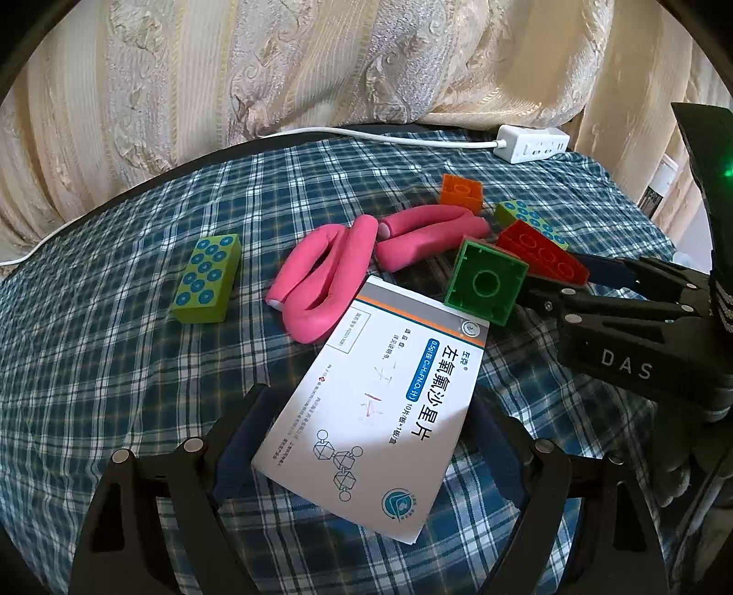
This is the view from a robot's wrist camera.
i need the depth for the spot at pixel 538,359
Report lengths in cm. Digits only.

13.1

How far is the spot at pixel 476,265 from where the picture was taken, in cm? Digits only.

12.0

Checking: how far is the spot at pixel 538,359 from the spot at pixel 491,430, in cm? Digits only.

7.1

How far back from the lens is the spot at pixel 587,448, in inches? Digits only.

3.9

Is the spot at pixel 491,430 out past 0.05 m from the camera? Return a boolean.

True

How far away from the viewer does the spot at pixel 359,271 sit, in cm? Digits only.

13.8

